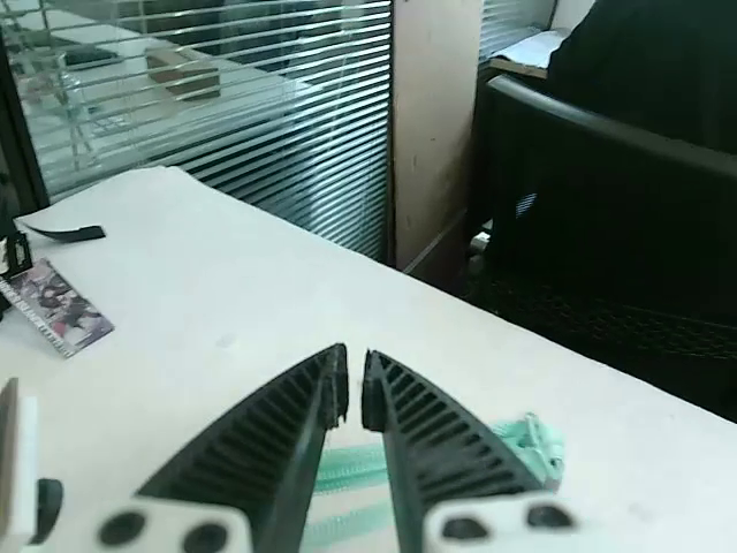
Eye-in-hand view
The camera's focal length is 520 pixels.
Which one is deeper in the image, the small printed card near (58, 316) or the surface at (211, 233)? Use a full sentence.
Between the small printed card near (58, 316) and the surface at (211, 233), the one that lies farther from the camera is the surface at (211, 233).
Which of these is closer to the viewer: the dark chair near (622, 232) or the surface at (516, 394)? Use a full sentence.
Comparing the dark chair near (622, 232) with the surface at (516, 394), the nearer to the camera is the surface at (516, 394).
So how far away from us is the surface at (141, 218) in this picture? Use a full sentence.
The z-distance from the camera to the surface at (141, 218) is 585 mm.
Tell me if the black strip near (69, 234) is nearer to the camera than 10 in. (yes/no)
no
